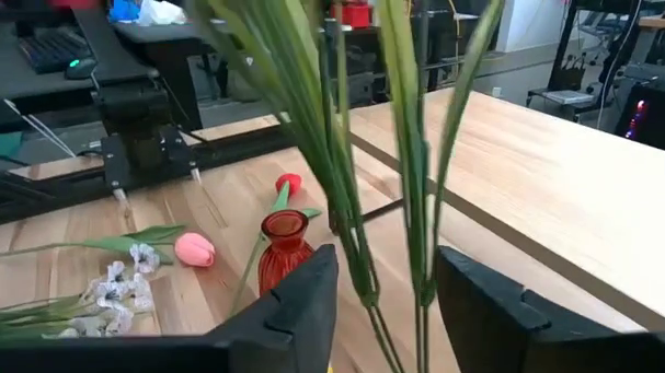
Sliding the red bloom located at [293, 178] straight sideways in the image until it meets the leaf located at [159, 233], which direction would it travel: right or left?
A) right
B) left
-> B
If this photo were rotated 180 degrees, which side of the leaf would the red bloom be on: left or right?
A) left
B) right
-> A
